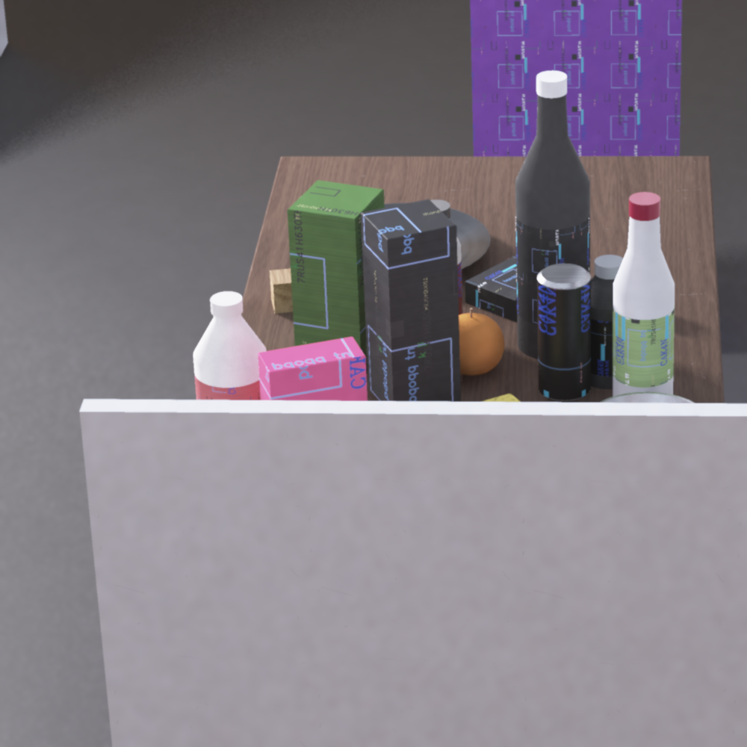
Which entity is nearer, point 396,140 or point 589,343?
point 589,343

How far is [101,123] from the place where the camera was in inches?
209.40

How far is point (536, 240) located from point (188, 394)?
1554 millimetres

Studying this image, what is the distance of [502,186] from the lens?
333.8cm

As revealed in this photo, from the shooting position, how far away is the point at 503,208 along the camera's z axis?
10.772 ft

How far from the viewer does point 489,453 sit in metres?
2.225

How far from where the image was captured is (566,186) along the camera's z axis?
2.864 metres

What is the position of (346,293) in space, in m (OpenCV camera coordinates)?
(-0.028, -0.081, 2.895)

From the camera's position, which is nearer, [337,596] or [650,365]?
[337,596]

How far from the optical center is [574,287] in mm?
2807

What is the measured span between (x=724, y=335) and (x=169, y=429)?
235.2 centimetres

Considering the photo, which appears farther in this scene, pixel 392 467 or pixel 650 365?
pixel 650 365

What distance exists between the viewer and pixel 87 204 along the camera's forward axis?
500.2 cm

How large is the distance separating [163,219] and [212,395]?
226.9 centimetres

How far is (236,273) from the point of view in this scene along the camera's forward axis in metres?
4.735

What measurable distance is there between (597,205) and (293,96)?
2.183 m

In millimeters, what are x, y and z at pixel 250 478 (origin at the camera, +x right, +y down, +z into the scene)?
(-97, 83, 2253)
